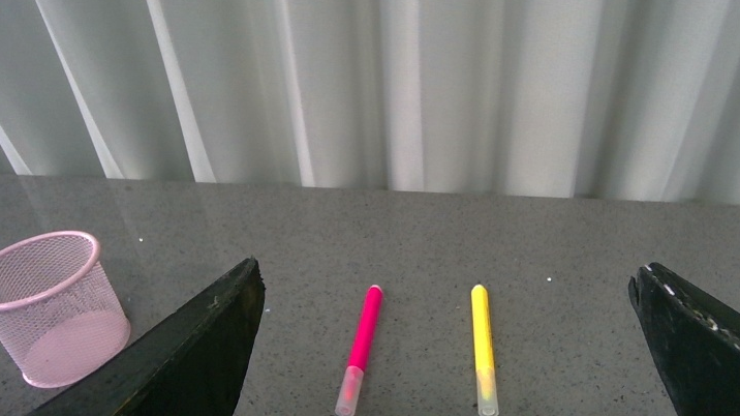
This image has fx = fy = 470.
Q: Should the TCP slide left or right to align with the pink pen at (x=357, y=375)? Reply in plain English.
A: Going by the photo, left.
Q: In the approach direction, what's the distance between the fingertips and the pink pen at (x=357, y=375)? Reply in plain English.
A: The pink pen at (x=357, y=375): 170 millimetres.
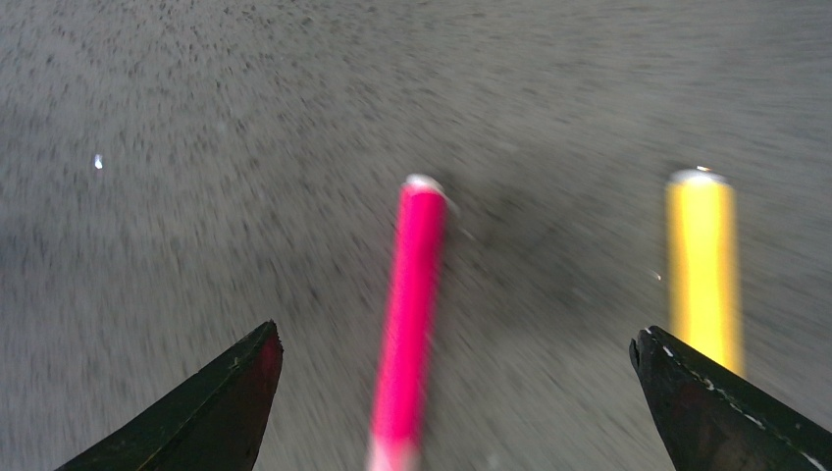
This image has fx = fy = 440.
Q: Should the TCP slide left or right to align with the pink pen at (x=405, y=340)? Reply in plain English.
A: Going by the photo, left.
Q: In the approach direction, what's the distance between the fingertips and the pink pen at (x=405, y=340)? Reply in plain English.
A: The pink pen at (x=405, y=340): 44 millimetres.
